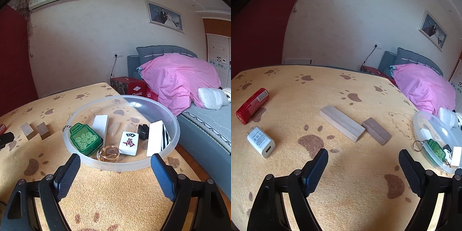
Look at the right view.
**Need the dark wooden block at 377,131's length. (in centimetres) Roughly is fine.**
Around 6 cm.

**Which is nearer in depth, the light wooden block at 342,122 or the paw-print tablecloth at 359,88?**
The light wooden block.

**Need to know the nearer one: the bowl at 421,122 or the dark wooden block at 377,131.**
The dark wooden block.

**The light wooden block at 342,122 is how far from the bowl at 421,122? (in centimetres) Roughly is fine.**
Around 28 cm.

